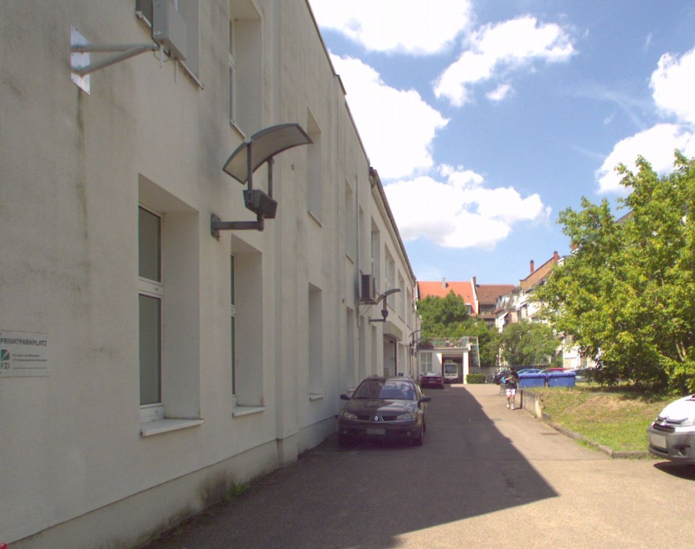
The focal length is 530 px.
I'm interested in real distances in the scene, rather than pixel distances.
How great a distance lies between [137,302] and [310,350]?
702cm

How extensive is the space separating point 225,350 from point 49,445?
116 inches

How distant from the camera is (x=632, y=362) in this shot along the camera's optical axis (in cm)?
1801

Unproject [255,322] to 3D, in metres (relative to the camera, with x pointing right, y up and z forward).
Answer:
(-1.30, -0.73, 8.20)

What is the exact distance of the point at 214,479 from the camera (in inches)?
244

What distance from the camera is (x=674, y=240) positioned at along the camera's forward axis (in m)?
14.1

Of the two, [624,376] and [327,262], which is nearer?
[327,262]

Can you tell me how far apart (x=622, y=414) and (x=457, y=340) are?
2269 inches

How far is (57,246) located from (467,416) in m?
15.9

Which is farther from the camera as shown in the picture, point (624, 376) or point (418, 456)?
point (624, 376)

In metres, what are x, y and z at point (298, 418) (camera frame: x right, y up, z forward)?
(-0.81, -2.47, 9.21)

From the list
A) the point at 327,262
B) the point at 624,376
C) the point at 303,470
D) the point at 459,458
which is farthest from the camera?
the point at 624,376

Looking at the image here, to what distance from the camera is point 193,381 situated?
6.11m

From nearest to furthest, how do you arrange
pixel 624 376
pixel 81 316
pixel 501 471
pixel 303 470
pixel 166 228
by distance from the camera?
pixel 81 316
pixel 166 228
pixel 501 471
pixel 303 470
pixel 624 376

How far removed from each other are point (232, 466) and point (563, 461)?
540cm

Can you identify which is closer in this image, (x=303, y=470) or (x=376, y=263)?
(x=303, y=470)

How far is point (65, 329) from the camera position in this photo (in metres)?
4.16

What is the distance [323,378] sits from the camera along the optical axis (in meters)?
11.6

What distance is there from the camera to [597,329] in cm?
1717

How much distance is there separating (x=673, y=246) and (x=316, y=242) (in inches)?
415

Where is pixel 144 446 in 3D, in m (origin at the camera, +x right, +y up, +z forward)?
(-1.76, -1.52, 4.90)

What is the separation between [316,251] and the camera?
11.6 meters

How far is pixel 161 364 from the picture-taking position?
6.12m
